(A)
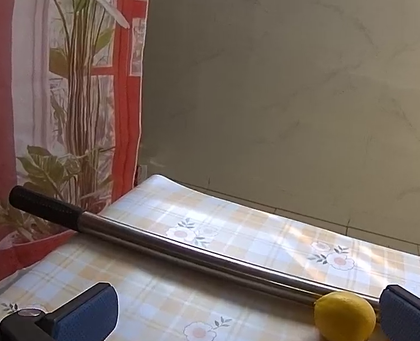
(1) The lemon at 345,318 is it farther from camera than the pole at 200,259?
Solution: No
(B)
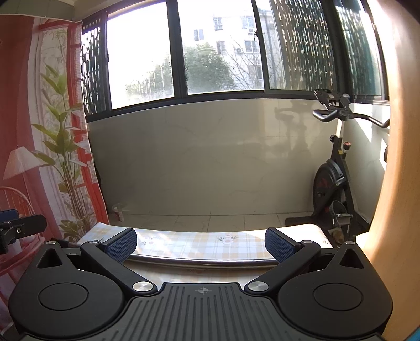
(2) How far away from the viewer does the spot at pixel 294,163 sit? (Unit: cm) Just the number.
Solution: 146.6
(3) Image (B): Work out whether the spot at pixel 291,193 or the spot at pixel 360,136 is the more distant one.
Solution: spot at pixel 291,193
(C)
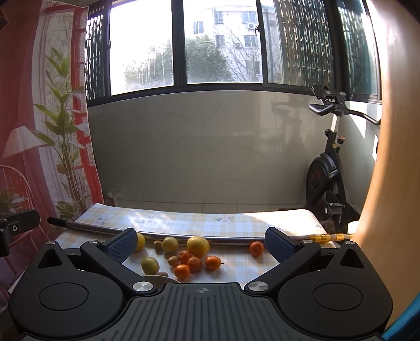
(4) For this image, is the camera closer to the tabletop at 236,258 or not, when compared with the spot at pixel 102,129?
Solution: Yes
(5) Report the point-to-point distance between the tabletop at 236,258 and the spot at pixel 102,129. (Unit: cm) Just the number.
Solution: 174.4
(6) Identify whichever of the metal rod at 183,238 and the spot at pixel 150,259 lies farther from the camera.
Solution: metal rod at 183,238
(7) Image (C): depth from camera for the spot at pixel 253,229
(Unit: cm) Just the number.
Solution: 61.5
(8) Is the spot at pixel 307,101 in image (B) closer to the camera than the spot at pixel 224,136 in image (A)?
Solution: Yes
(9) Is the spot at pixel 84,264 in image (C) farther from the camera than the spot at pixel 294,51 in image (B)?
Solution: No
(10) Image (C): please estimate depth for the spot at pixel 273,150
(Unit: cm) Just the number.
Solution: 152.5
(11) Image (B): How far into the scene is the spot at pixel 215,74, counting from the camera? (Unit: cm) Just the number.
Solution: 147.8
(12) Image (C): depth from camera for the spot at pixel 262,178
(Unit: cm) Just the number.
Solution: 162.1
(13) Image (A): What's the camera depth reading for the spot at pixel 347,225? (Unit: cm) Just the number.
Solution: 156.3
